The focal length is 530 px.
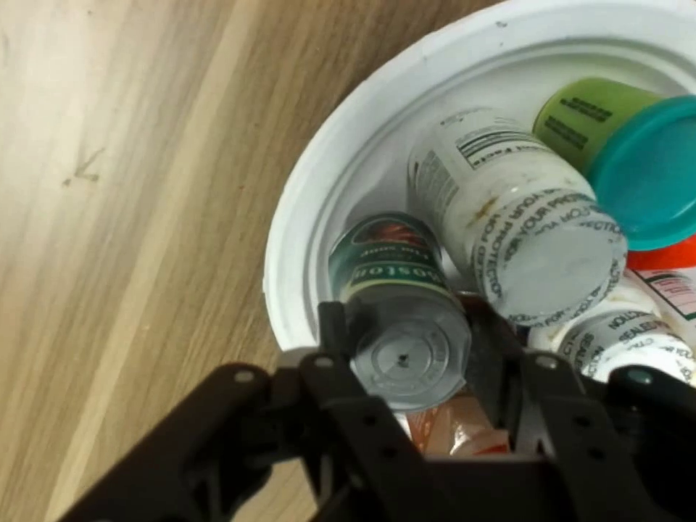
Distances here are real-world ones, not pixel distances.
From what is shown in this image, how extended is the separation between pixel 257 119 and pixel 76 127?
69 millimetres

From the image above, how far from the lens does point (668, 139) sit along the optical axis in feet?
0.565

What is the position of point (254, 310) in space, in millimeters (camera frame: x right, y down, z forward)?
(-45, 24, 250)

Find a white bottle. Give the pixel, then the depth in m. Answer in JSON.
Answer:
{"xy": [523, 218], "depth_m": 0.152}

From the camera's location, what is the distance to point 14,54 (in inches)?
7.09

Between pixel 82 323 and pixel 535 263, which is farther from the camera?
pixel 82 323

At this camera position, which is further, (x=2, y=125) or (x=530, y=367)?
(x=2, y=125)

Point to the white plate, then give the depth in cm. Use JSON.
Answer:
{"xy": [294, 254], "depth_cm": 21.6}

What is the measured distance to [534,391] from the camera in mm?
114

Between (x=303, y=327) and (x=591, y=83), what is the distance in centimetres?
14.7

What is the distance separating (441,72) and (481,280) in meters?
0.073

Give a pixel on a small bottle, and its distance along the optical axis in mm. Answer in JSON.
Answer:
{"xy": [410, 355], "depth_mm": 161}

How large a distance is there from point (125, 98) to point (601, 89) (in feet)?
0.560

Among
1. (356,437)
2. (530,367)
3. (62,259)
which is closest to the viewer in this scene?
(356,437)

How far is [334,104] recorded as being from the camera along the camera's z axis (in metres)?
0.205

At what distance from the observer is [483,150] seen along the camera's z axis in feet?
0.587

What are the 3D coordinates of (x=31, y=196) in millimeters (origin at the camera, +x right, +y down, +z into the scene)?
(-129, -26, 207)

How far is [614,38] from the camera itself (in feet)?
0.604

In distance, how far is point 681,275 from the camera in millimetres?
229

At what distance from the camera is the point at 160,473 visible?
0.284ft
